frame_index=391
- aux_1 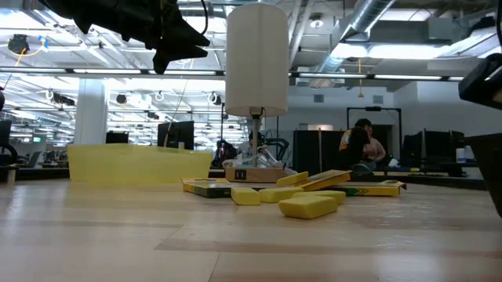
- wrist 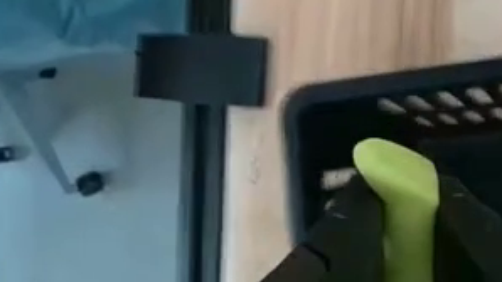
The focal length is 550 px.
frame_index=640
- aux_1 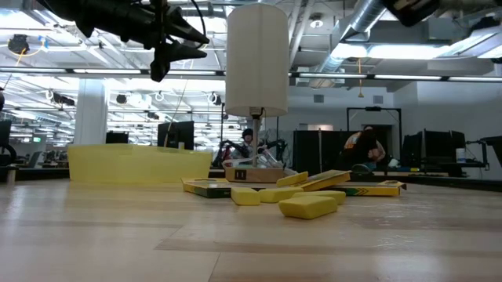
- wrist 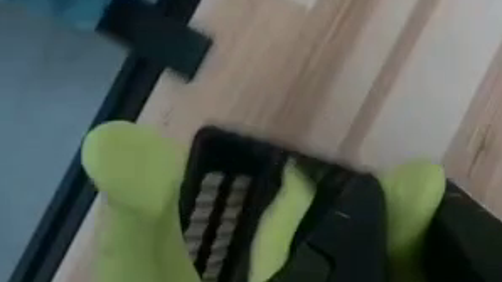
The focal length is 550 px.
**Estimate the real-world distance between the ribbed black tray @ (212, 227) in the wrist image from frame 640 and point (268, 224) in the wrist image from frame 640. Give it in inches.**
0.9 inches

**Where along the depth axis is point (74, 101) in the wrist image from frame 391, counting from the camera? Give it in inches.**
54.4 inches

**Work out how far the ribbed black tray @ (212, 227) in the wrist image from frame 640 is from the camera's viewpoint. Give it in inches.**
8.7 inches

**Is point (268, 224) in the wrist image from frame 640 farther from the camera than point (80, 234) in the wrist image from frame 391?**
No

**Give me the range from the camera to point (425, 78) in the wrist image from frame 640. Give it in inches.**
9.2 inches

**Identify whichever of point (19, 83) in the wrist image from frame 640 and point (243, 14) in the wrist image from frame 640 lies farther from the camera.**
Point (19, 83) in the wrist image from frame 640

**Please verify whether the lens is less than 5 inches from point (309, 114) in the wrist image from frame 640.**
No

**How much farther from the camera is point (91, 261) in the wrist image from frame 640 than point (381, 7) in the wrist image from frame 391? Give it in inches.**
4.8 inches

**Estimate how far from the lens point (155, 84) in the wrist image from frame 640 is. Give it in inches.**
10.9 inches

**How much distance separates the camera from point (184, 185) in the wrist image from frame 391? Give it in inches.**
8.3 inches

